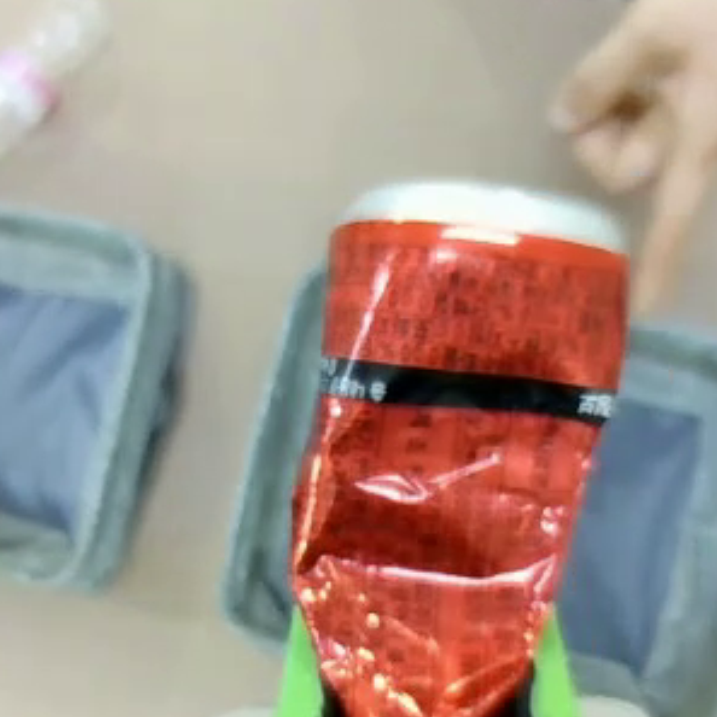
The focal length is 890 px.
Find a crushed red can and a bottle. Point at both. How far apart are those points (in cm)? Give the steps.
Crushed red can: pixel (474, 329), depth ≈ 12.9 cm
Bottle: pixel (13, 92), depth ≈ 57.8 cm
Offset in the image plane ≈ 34.9 cm
Depth offset = 57.8 - 12.9 = 44.9 cm
Distance = √(offset in the image plane² + depth offset²) = √(34.9² + 44.9²) = 56.9 cm
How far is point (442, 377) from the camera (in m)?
0.130
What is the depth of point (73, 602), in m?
0.564
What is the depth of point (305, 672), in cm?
13.6
